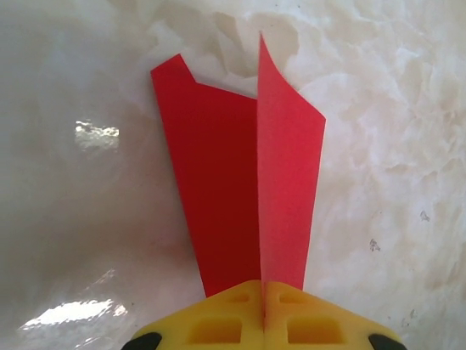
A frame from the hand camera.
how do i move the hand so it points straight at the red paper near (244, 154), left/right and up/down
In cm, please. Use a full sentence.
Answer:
For a straight-on approach to the red paper near (244, 154), shift the end effector 0.8 cm left and 2.4 cm up.
